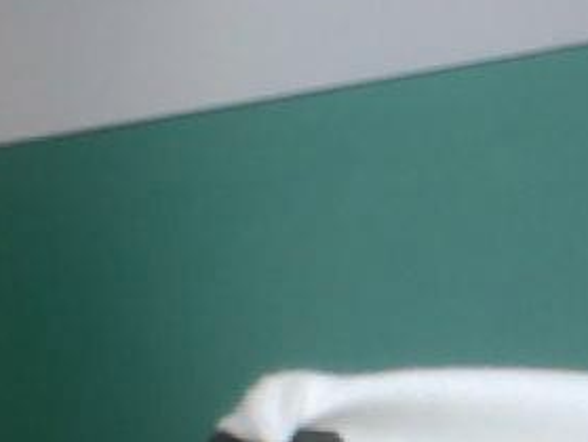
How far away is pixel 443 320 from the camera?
1.621 feet

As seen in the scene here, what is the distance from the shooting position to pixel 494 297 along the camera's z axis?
1.653 feet

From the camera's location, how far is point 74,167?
54.7 centimetres

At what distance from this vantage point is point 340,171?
0.55 metres

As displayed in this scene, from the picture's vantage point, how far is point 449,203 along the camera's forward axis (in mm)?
534

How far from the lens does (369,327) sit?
1.613 ft
